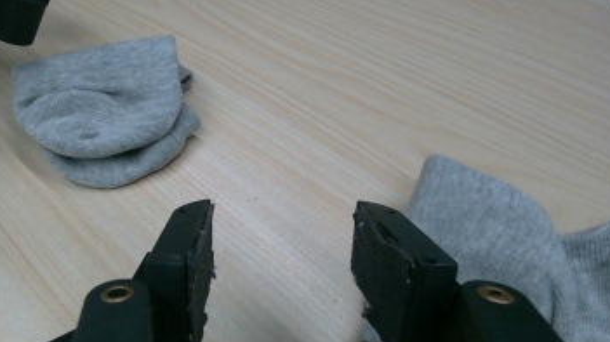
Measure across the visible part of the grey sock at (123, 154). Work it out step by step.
Physical size ≈ 6.3 cm
Edges: (61, 175), (193, 131)
Size in pixels = √((193 − 61)² + (175 − 131)²) = 139 px
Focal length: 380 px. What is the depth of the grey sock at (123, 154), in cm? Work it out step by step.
Distance from the camera = focal length × physical size ÷ size in pixels = 380 × 6.3 ÷ 139 = 17.2 cm
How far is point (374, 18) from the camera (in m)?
0.262
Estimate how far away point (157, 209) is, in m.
0.162
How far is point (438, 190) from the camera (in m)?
0.138
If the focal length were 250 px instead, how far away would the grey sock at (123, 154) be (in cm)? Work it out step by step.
Distance from the camera = focal length × physical size ÷ size in pixels = 250 × 6.3 ÷ 139 = 11.3 cm
